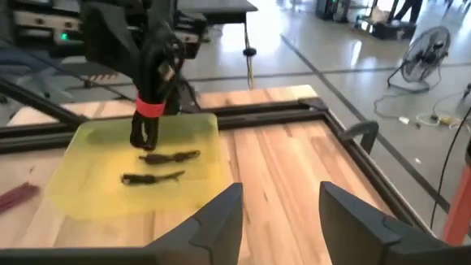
How far ahead, along the approach direction, is the yellow tray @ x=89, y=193 from the gripper fingers? about 8.9 inches
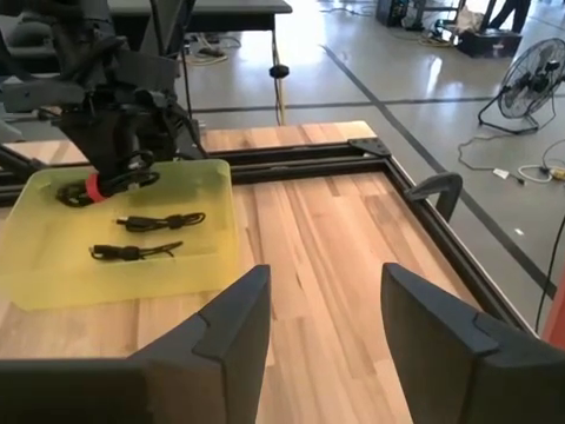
How far ahead, along the approach direction, is the red strap @ x=92, y=189 from the gripper fingers? about 12.4 inches
